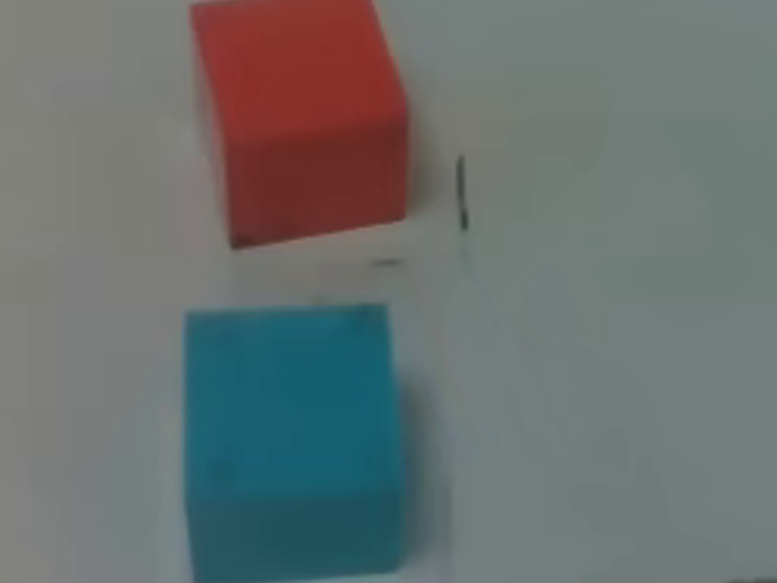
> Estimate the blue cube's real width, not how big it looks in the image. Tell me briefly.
About 4.0 cm across.
